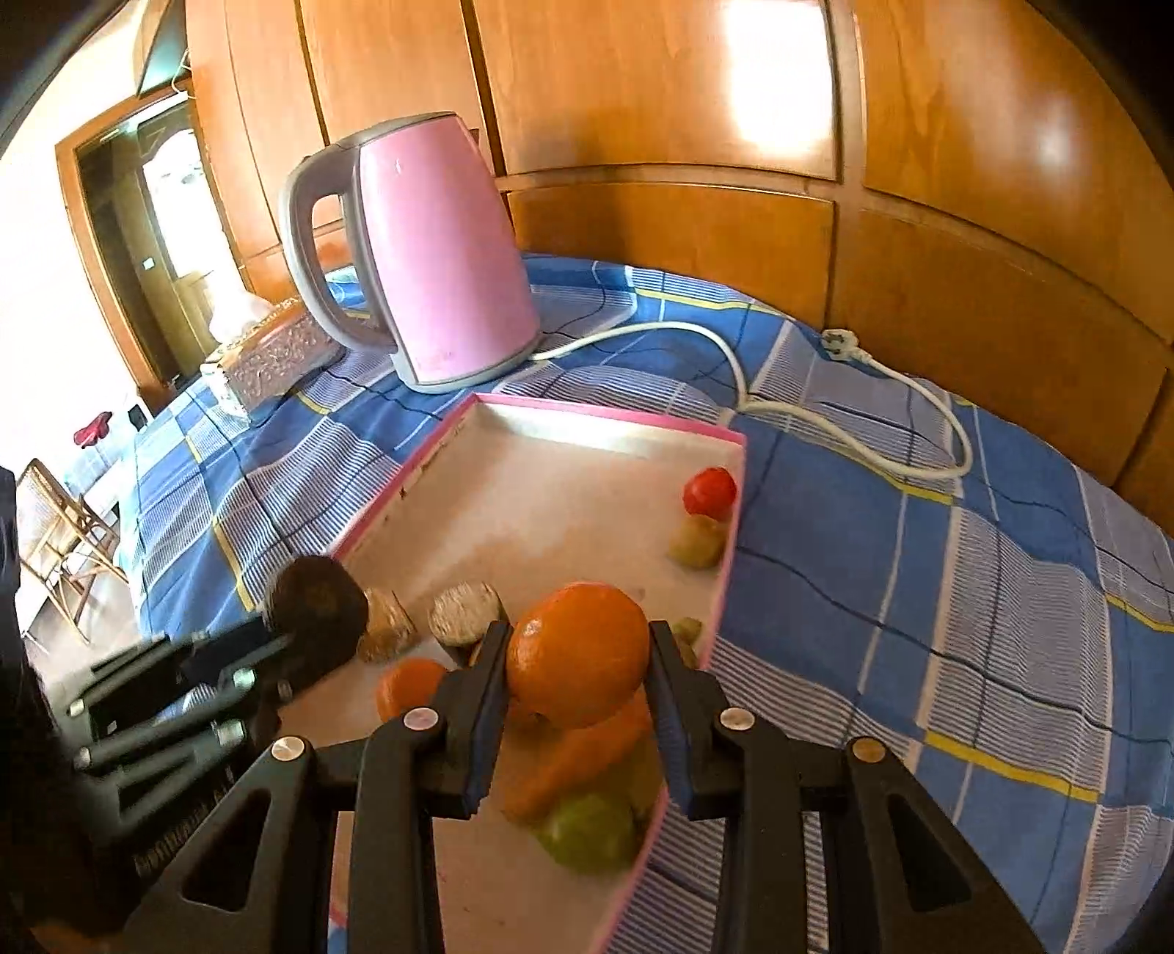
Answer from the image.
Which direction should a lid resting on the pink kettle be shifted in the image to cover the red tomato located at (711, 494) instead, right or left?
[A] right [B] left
A

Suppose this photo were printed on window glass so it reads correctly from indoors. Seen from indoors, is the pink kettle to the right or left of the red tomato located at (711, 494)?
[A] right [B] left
B

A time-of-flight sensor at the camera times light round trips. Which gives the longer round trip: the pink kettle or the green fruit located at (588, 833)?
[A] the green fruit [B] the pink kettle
B

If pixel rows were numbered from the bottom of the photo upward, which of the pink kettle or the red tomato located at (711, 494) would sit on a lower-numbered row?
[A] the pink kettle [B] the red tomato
B

